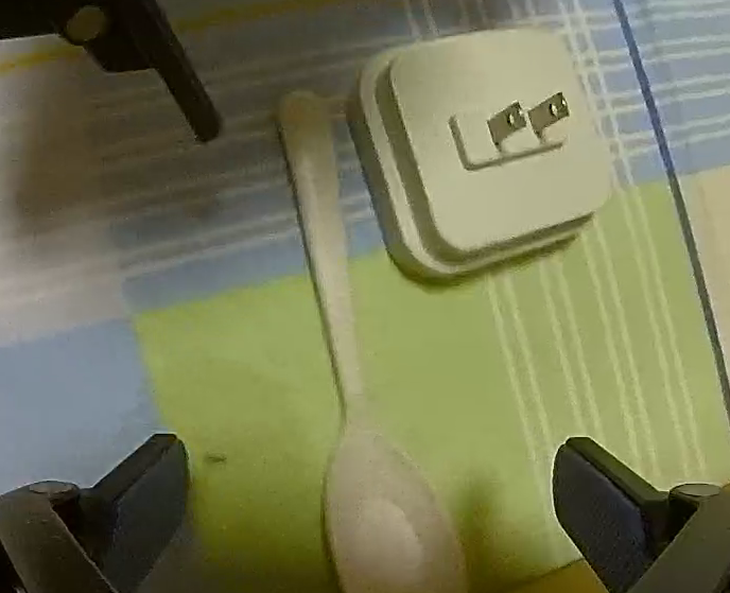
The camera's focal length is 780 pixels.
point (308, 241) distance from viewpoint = 0.20 meters
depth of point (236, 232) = 0.20 meters
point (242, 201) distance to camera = 0.20 meters
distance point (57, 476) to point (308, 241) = 0.09 meters
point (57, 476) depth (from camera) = 0.18 meters
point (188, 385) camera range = 0.19 meters
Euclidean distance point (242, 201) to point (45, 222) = 0.05 meters
